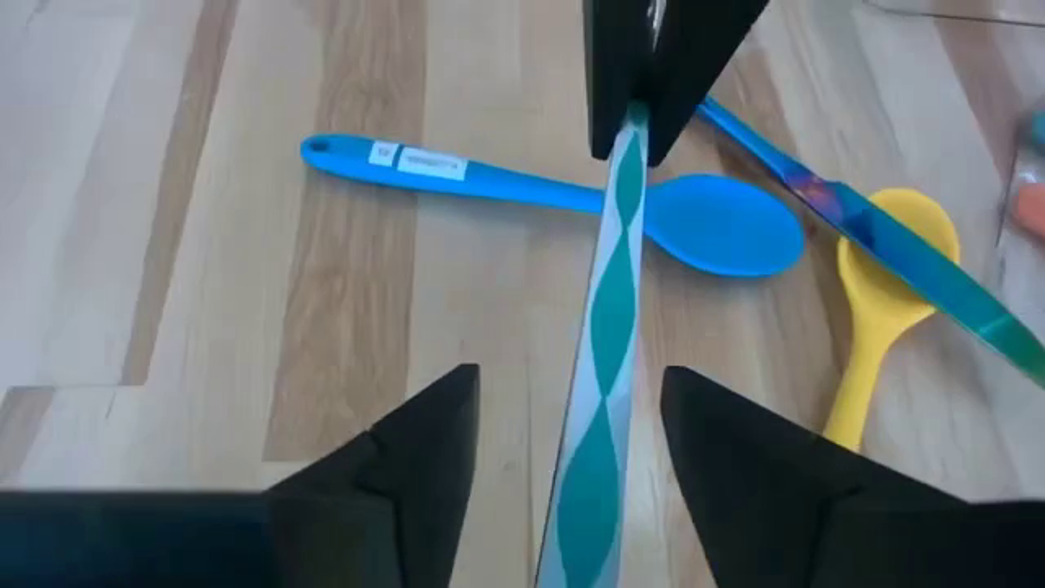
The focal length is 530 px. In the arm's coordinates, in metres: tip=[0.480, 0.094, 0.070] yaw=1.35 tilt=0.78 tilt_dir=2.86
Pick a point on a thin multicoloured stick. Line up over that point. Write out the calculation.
Thin multicoloured stick: at (578, 564)
Spot straight below the gripper: (574, 386)
Error right in the image: about -0.003 m
Error up in the image: about -0.031 m
Image right, in the arm's axes = (cos(yaw), sin(yaw)) = (cos(1.35), sin(1.35)) = (0.219, 0.976)
Image up, in the arm's axes = (-sin(yaw), cos(yaw)) = (-0.976, 0.219)
Move = error right * image right + error up * image up = -0.003 * (0.219, 0.976) + (-0.031) * (-0.976, 0.219) = (0.030, -0.010) m
Goal = tip + move = (0.480, 0.094) + (0.030, -0.010) = (0.510, 0.084) m
Length of the move = sqrt(0.030^2 + (-0.010)^2) = 0.032 m
Lined up before moving (within 0.02 m)? 0.032 >= 0.02, so no
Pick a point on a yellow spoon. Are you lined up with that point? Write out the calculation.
Yellow spoon: at (890, 309)
Spot straight below the gripper: (574, 386)
Error right in the image: about 0.131 m
Error up in the image: about 0.049 m
Image right, in the arm's axes = (cos(yaw), sin(yaw)) = (cos(1.35), sin(1.35)) = (0.219, 0.976)
Image up, in the arm's axes = (-sin(yaw), cos(yaw)) = (-0.976, 0.219)
Move = error right * image right + error up * image up = 0.131 * (0.219, 0.976) + 0.049 * (-0.976, 0.219) = (-0.019, 0.139) m
Goal = tip + move = (0.480, 0.094) + (-0.019, 0.139) = (0.461, 0.233) m
Length of the move = sqrt((-0.019)^2 + 0.139^2) = 0.140 m
Lined up (within 0.02 m)? 0.140 >= 0.02, so no
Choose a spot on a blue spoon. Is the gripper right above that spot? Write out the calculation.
Blue spoon: at (720, 222)
Spot straight below the gripper: (574, 386)
Error right in the image: about 0.070 m
Error up in the image: about 0.083 m
Image right, in the arm's axes = (cos(yaw), sin(yaw)) = (cos(1.35), sin(1.35)) = (0.219, 0.976)
Image up, in the arm's axes = (-sin(yaw), cos(yaw)) = (-0.976, 0.219)
Move = error right * image right + error up * image up = 0.070 * (0.219, 0.976) + 0.083 * (-0.976, 0.219) = (-0.066, 0.086) m
Goal = tip + move = (0.480, 0.094) + (-0.066, 0.086) = (0.414, 0.180) m
Length of the move = sqrt((-0.066)^2 + 0.086^2) = 0.108 m
Lined up (within 0.02 m)? 0.108 >= 0.02, so no
